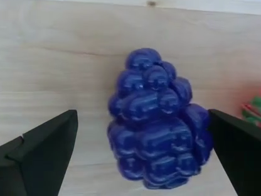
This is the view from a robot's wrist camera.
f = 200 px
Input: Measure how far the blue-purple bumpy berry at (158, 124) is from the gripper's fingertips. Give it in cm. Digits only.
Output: 2.3
